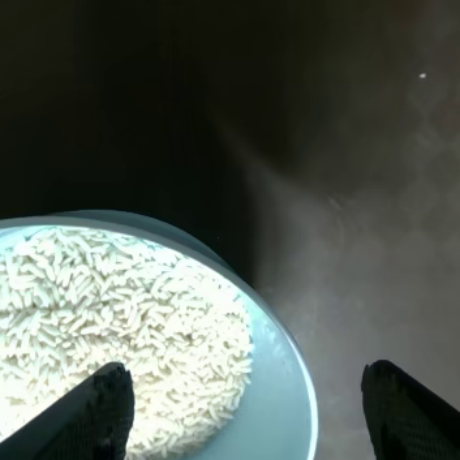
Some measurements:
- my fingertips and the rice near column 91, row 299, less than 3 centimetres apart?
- No.
